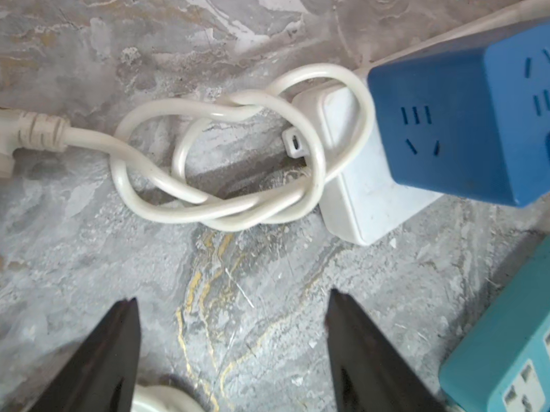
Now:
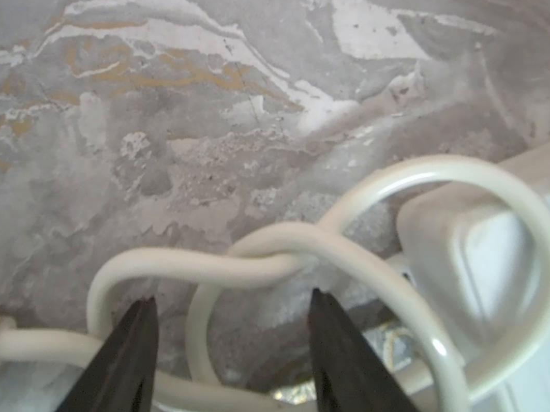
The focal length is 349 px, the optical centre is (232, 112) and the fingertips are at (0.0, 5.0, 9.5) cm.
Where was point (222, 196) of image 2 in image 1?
[189, 91]
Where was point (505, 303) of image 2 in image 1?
[345, 135]
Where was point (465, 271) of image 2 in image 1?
[324, 119]
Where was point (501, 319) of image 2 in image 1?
[343, 143]
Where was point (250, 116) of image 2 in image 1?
[205, 41]
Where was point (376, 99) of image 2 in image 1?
[279, 35]
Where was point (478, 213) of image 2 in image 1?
[331, 89]
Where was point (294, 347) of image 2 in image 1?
[235, 182]
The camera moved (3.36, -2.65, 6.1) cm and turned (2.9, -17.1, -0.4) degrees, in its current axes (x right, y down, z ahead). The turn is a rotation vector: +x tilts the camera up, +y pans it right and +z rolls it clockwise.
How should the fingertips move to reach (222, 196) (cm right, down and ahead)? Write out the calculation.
Same point in image 1: (189, 91)
Lens distortion: small
Corrected for the turn = (189, 91) rotated by (-2.9, 17.1, 0.4) degrees = (294, 109)
Disparity in y = 109 - 196 = -87 px
Pixels from centre = 109 - 112 = -3 px
Depth = (focal length · move down - pixels from centre · move ahead) / disparity = (349 · (-2.65) - (-3) · 6.1) / (-87) = (-924.85 - (-18.3)) / (-87) = -906.55 / (-87) = 10.4 cm
Right of the camera ≈ -0.3 cm
Down from the camera ≈ 2.3 cm
Offset = (right, down, depth) - fingertips = (-0.3, 2.3, 10.4) - (0.0, 5.0, 9.5) = (-0.3, -2.7, 0.9) cm
Between the fingers? no
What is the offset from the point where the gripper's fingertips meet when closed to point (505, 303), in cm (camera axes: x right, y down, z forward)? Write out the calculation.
Same point in image 1: (345, 135)
Lens distortion: small
Corrected for the turn = (345, 135) rotated by (-2.9, 17.1, 0.4) degrees = (478, 159)
Disparity in y = 159 - 303 = -144 px
Pixels from centre = 159 - 112 = 47 px
Depth = (focal length · move down - pixels from centre · move ahead) / disparity = (349 · (-2.65) - 47 · 6.1) / (-144) = (-924.85 - 286.7) / (-144) = -1211.55 / (-144) = 8.4 cm
Right of the camera ≈ 6.6 cm
Down from the camera ≈ 4.3 cm
Offset = (right, down, depth) - fingertips = (6.6, 4.3, 8.4) - (0.0, 5.0, 9.5) = (6.6, -0.7, -1.1) cm
Between the fingers? no
